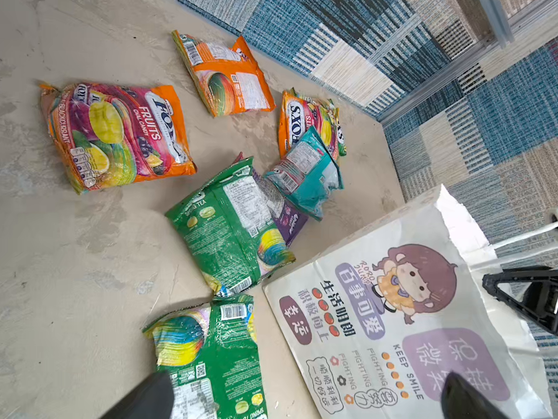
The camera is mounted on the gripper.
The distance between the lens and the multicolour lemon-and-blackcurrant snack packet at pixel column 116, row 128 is 318 mm.
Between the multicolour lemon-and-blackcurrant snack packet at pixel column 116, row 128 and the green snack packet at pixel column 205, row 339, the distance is 246 mm.
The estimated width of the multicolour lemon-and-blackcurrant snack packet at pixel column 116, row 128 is 152 mm.
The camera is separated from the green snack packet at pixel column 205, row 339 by 322 mm.
